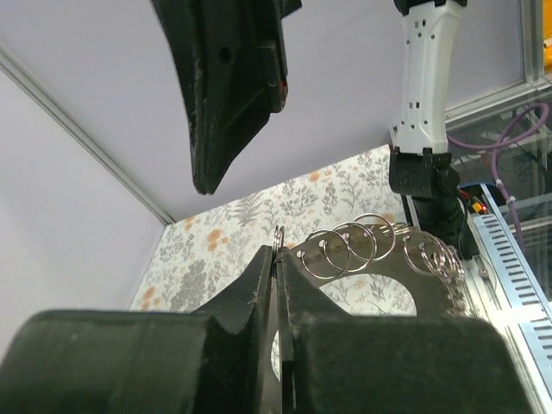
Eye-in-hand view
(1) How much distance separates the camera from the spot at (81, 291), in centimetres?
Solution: It's about 78.5 centimetres away.
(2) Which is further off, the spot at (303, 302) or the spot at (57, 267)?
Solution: The spot at (57, 267).
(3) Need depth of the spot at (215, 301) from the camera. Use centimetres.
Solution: I'd estimate 8.8 centimetres.
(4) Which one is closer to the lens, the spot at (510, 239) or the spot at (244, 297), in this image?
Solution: The spot at (244, 297), it seems.
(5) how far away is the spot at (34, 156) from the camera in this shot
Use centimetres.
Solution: 78.0 centimetres.
